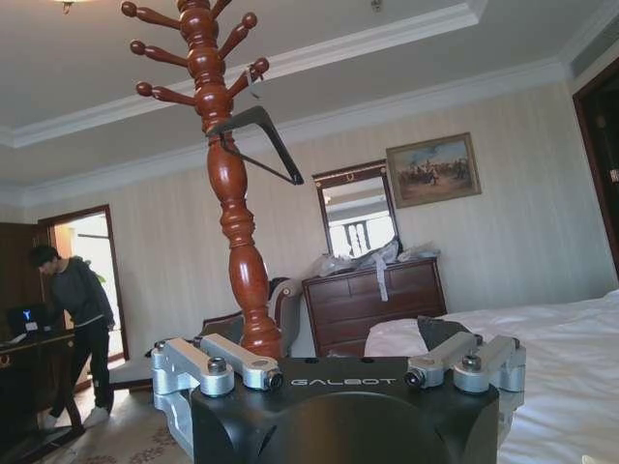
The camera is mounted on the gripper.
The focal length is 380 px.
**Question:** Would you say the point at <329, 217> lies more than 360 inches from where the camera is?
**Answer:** no

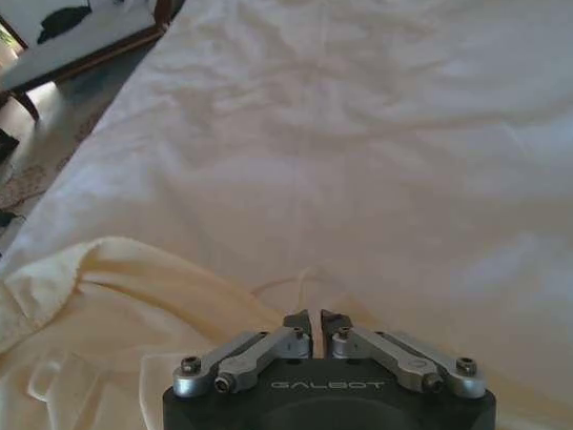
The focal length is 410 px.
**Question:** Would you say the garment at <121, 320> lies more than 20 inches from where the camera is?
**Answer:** no

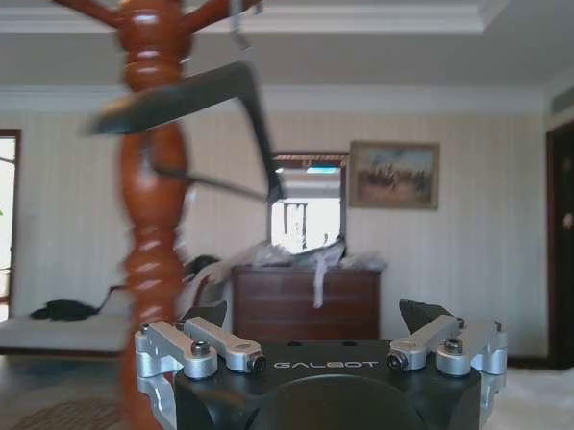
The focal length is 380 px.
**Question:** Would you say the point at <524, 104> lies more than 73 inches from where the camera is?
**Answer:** yes

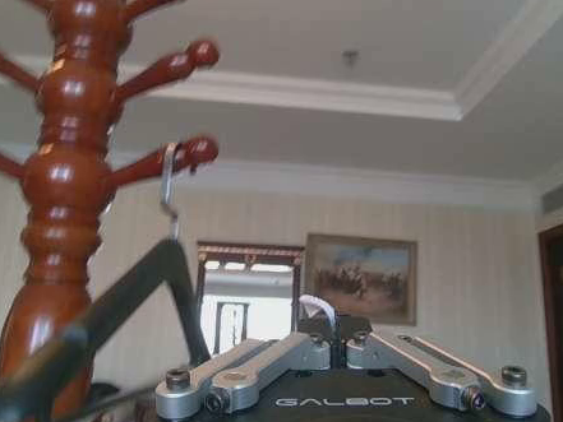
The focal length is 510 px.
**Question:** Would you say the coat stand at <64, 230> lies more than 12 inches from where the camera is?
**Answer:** yes

